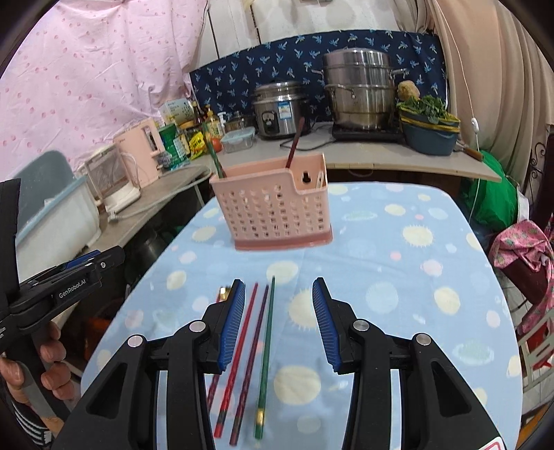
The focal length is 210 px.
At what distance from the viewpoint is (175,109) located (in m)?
0.990

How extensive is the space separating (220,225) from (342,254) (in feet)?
0.972

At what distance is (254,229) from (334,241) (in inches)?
5.66

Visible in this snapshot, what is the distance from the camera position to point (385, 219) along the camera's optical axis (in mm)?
395

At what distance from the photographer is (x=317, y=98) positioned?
0.979 meters

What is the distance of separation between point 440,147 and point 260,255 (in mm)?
678

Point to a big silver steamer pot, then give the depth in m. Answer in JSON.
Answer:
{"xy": [359, 90], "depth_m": 0.584}

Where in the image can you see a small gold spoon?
(225, 293)

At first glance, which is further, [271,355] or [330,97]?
[330,97]

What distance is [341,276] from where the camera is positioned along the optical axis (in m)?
0.309

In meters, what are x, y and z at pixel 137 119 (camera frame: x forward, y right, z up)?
(0.757, -0.676, 0.540)

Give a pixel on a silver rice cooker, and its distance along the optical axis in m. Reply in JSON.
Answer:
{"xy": [279, 109], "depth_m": 0.792}

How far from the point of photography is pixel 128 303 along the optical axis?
0.340 m

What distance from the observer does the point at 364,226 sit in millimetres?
390

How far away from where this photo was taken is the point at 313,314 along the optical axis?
0.887ft

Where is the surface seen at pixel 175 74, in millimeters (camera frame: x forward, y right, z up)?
(874, -589, 906)

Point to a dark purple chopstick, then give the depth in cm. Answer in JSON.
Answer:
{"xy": [249, 368], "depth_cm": 22.3}

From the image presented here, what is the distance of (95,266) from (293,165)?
32.2 centimetres

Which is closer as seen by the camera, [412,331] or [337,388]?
[337,388]

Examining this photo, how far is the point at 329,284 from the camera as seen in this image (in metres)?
0.302

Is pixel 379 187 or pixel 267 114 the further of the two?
pixel 267 114
